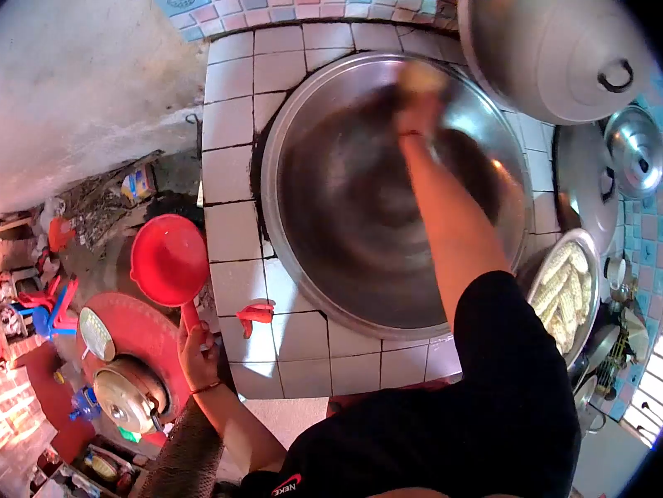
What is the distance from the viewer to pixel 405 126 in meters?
0.50

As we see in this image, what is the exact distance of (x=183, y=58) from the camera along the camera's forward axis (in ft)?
1.33

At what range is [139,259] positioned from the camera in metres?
0.42

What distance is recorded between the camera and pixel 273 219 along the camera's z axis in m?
0.42

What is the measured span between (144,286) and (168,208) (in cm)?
83.0

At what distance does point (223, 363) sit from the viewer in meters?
0.43

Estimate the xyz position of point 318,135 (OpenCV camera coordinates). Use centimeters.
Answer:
(-2.2, -21.6, 45.3)

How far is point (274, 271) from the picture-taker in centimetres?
42.7

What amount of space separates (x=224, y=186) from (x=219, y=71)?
0.25 m

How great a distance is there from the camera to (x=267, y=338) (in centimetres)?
44.3

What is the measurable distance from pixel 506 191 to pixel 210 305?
0.67 m

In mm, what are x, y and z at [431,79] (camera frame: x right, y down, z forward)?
(220, -356, 425)

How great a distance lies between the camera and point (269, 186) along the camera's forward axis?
409 mm

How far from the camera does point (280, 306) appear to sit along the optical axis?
433 mm

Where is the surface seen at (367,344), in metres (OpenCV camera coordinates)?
(0.069, 0.178, 0.456)
